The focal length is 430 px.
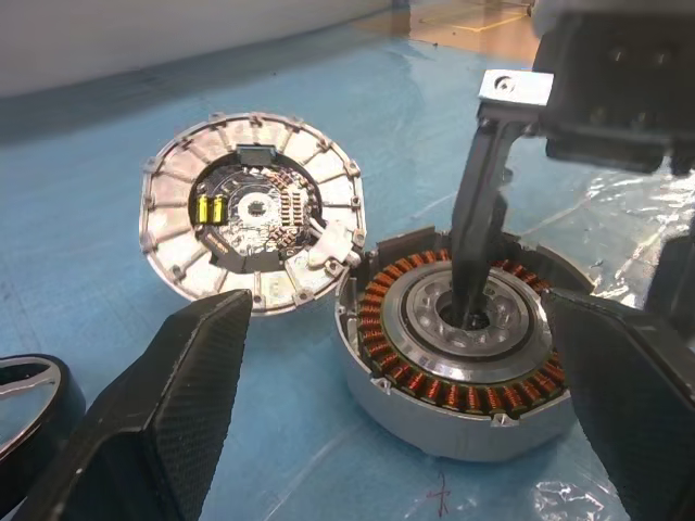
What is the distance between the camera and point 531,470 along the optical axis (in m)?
0.134

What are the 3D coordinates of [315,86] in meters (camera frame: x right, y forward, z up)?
(-0.037, 0.470, 0.197)

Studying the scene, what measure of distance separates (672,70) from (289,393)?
153mm

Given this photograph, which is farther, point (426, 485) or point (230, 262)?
point (230, 262)

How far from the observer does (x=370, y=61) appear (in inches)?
20.80

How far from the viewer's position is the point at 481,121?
130 millimetres

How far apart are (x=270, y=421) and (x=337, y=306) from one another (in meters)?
0.050

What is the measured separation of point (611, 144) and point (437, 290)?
70 millimetres

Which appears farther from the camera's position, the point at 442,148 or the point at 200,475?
the point at 442,148

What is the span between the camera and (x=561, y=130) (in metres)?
0.117

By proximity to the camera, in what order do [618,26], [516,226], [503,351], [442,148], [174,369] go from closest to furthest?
[174,369], [618,26], [503,351], [516,226], [442,148]

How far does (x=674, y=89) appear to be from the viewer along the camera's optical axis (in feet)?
0.329

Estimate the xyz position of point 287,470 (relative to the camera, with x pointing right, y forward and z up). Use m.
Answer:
(-0.020, 0.141, -0.069)

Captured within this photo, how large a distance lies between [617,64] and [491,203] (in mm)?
46

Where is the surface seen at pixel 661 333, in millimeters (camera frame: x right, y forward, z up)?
(52, 70, -12)

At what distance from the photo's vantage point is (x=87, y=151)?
385 millimetres

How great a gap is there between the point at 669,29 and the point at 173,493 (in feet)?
0.450

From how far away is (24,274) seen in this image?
0.247 m

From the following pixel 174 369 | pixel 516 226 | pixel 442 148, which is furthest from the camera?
pixel 442 148

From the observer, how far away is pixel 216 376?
8.1cm

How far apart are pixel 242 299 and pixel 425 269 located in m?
0.084

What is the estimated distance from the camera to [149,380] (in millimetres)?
65

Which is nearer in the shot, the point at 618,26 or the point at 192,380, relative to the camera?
the point at 192,380
